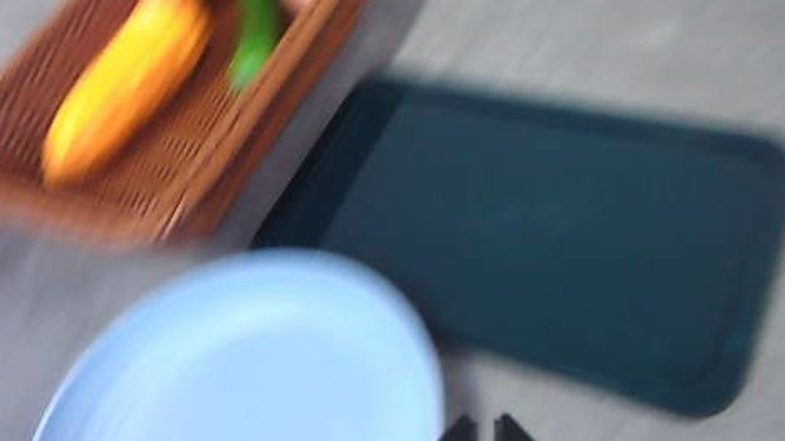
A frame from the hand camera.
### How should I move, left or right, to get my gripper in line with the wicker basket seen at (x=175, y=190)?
left

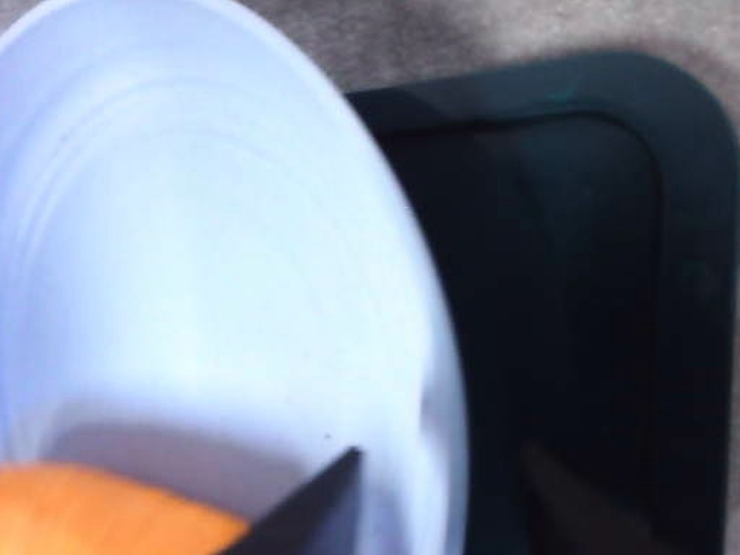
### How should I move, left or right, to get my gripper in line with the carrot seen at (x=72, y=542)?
left

